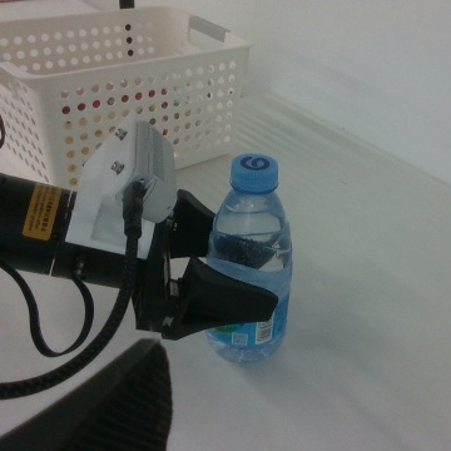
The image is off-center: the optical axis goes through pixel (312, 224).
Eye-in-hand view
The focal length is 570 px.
Input: Hey, could you tell me where the bottle sits relative to the gripper camera? Give me x, y, z in millimeters, with the axes defined as x right, y down, z forward.
Output: [-41, 21, 373]
